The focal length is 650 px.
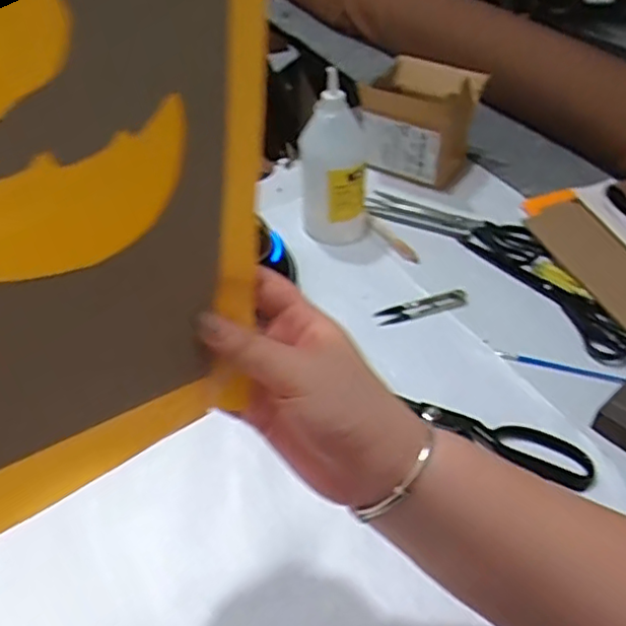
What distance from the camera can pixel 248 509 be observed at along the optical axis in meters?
0.52

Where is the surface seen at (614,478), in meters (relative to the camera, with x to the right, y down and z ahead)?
(0.251, 0.138, 0.540)

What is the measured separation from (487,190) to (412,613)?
579 mm

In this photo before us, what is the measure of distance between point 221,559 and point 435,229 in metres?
0.48

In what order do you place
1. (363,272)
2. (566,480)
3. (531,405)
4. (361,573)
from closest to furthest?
(361,573) < (566,480) < (531,405) < (363,272)

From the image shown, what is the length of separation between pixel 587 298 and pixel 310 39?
0.82 meters

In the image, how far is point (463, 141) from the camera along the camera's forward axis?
0.88m

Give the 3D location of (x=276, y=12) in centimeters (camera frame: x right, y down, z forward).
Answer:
(-7.7, -63.7, 137.3)

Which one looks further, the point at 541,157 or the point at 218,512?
the point at 541,157

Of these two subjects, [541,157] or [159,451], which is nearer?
[159,451]

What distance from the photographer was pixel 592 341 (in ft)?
2.15

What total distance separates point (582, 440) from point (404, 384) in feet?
0.60

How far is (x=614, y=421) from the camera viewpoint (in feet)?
1.83

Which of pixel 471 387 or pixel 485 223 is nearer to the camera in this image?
pixel 471 387

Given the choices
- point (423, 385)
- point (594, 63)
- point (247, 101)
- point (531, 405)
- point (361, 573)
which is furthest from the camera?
point (594, 63)

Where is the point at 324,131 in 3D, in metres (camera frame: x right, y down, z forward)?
(0.012, -0.198, 0.708)

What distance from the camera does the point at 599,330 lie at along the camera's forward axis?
26.02 inches

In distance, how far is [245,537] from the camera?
504mm

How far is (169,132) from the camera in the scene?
0.955 ft

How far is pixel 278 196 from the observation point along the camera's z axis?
2.854ft

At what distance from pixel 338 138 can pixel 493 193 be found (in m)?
0.26

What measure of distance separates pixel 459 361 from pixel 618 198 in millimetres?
300

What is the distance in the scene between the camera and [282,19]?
134.3cm
